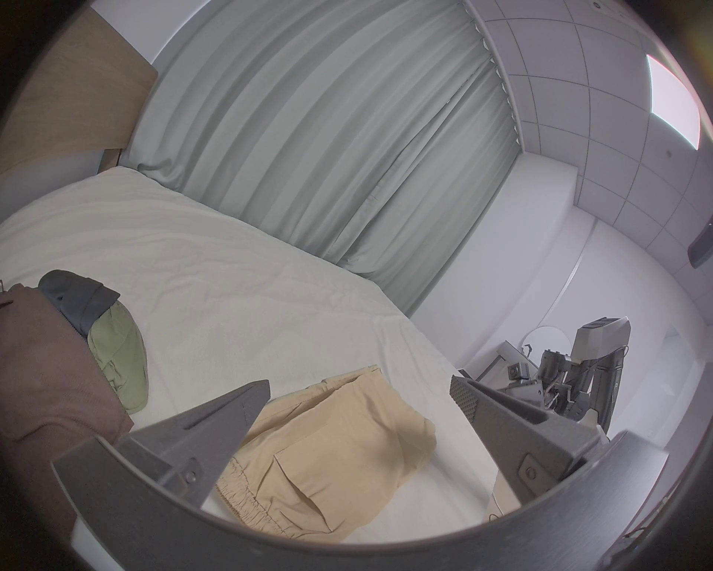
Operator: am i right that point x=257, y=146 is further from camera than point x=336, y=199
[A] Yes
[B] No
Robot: [B]
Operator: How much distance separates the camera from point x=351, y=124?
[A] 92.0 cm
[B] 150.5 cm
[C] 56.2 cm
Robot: [A]
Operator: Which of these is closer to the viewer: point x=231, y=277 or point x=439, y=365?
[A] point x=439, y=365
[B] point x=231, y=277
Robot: [B]
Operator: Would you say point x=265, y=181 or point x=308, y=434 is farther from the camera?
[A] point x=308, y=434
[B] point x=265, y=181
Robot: [B]
